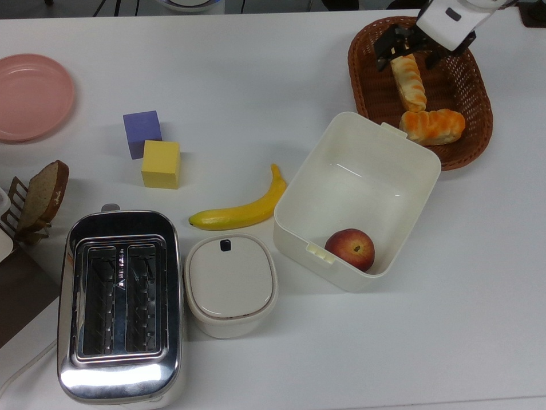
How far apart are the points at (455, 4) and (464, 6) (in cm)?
1.2
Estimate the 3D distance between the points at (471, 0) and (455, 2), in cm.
1.9
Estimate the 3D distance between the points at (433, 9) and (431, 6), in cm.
0.5
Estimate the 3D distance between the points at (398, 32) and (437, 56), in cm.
12.7
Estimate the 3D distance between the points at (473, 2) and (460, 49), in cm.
17.3
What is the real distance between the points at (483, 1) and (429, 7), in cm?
6.7
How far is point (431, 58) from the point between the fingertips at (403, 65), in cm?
4.8
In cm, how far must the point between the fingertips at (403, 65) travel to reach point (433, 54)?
5.1
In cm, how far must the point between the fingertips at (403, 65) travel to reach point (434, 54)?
5.1
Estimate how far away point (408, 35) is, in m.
0.780
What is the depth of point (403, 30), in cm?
77.1
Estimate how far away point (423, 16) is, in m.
0.673
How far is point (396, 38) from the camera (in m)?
0.768
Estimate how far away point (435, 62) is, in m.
0.859
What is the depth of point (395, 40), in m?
0.775
